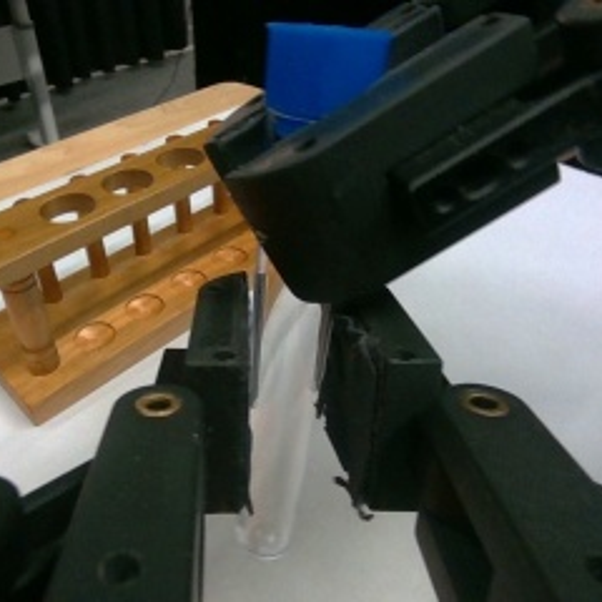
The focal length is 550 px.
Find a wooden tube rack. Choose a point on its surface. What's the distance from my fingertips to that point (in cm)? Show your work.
Where the fingertips would meet: pixel (284, 338), depth ≈ 11.4 cm
Wooden tube rack: pixel (84, 322), depth ≈ 27.2 cm
Ahead = object depth - fingertip depth = 27.2 - 11.4 = 15.8 cm
Right of the fingertips ≈ -8.6 cm
Down from the fingertips ≈ 0.3 cm
Straight-line distance = √(ahead² + right² + down²) = √(15.8² + (-8.6)² + 0.3²) = 18.0 cm
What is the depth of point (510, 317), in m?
0.293
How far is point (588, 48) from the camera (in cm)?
6.4
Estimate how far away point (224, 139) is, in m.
0.089
